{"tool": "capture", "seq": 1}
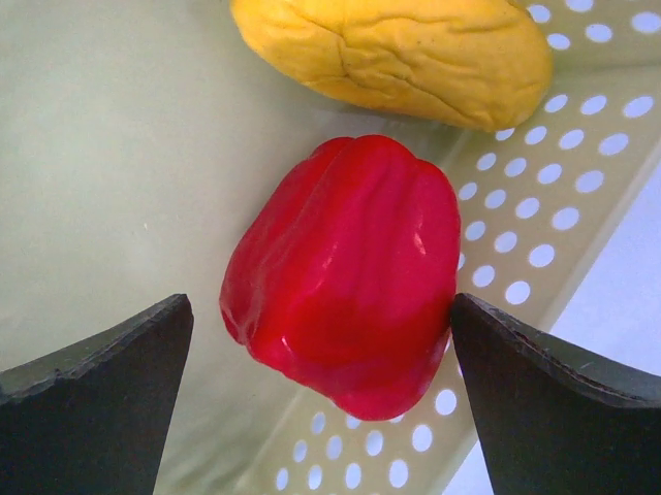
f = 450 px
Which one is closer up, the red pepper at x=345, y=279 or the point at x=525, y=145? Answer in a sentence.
The red pepper at x=345, y=279 is closer to the camera.
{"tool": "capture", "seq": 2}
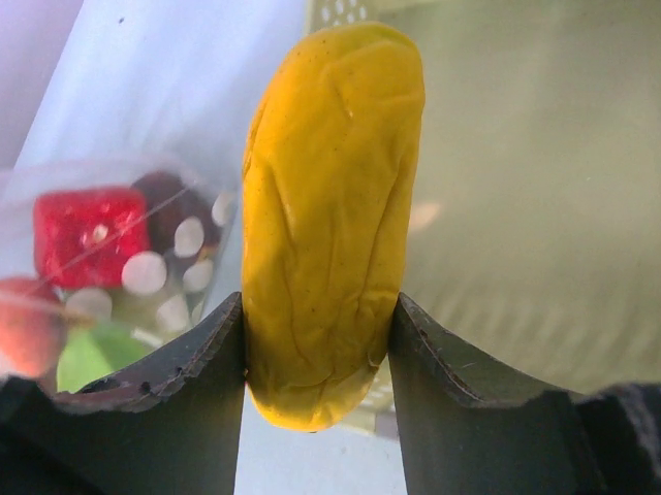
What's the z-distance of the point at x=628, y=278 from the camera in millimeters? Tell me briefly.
Depth: 242 millimetres.
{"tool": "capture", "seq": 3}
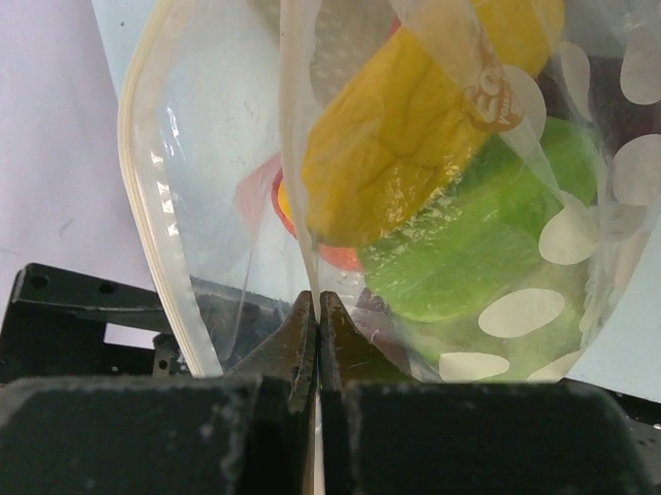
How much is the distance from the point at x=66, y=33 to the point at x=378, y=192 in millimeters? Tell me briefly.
Best guess: 752 millimetres.
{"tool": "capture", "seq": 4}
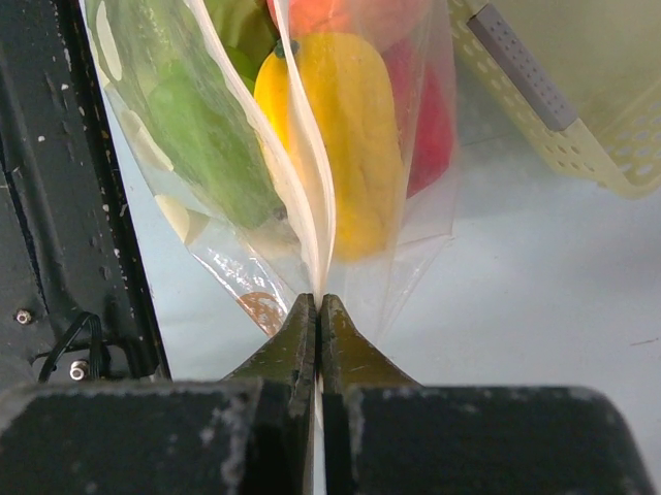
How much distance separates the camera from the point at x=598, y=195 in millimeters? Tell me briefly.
345 millimetres, roughly.
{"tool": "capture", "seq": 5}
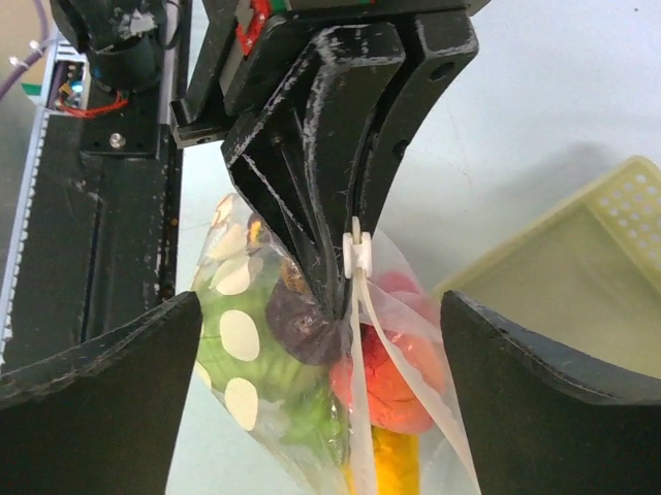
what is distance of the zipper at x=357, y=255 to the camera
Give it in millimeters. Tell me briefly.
About 162 millimetres from the camera.
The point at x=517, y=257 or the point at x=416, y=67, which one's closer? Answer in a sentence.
Pretty sure it's the point at x=416, y=67.
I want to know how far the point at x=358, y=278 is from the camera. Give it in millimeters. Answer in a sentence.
It's roughly 164 millimetres from the lens.
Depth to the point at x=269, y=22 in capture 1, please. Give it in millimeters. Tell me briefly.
128 millimetres, roughly.
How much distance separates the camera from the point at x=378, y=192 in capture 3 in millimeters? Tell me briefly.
Looks like 147 millimetres.
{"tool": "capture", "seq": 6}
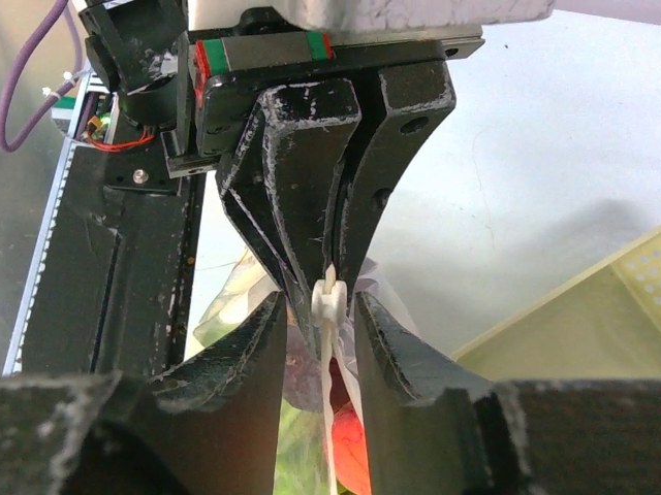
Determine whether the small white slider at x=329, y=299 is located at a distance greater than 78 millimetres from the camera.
Yes
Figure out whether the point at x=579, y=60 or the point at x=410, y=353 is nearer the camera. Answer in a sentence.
The point at x=410, y=353 is closer to the camera.
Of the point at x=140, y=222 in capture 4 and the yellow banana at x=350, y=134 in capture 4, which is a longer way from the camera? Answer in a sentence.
The point at x=140, y=222 in capture 4, it's more distant.
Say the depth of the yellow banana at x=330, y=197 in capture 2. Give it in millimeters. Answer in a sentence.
The camera is 107 millimetres from the yellow banana at x=330, y=197 in capture 2.
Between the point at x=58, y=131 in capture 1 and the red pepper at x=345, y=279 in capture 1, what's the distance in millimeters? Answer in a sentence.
My estimate is 104 millimetres.
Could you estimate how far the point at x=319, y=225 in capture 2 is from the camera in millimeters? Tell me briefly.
Somewhere near 109 millimetres.
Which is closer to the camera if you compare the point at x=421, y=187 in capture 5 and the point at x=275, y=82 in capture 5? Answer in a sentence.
The point at x=275, y=82 in capture 5 sits closer.
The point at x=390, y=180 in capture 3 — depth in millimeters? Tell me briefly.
Roughly 146 millimetres.
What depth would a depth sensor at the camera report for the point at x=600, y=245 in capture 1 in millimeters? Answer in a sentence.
The point at x=600, y=245 in capture 1 sits about 142 millimetres away.
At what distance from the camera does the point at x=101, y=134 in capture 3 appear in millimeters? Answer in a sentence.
The camera is 727 millimetres from the point at x=101, y=134 in capture 3.
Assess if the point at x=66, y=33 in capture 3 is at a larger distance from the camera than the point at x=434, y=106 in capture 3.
Yes
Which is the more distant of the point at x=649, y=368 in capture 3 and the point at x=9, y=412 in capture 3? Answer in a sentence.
That's the point at x=649, y=368 in capture 3.
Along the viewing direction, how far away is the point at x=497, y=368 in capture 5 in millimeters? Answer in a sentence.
I'd say 103 millimetres.
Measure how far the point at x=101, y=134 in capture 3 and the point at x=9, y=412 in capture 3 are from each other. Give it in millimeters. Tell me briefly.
About 805 millimetres apart.
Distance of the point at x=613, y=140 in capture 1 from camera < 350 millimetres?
Yes
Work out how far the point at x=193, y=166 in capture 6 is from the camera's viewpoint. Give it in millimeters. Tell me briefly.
Roughly 171 millimetres.
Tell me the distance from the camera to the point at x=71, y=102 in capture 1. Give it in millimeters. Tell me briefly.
Approximately 140 millimetres.
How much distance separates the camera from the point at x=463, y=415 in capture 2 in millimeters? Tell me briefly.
About 67 millimetres from the camera.
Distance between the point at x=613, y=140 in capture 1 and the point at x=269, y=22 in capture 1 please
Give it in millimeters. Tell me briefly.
119 millimetres
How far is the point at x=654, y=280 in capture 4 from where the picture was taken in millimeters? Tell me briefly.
Estimated at 364 millimetres.
